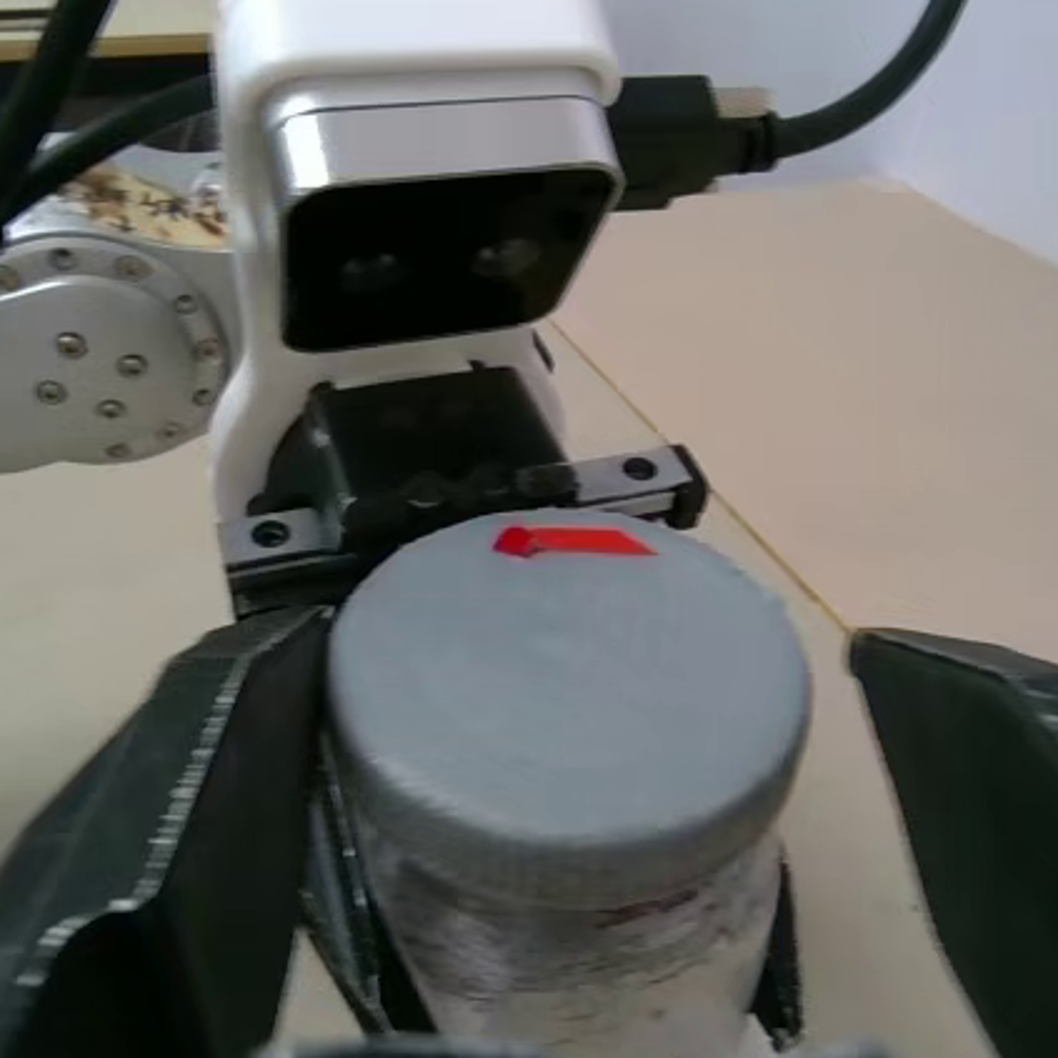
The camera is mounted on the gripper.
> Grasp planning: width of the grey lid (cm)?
4.5 centimeters
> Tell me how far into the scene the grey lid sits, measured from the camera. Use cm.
9.0 centimeters
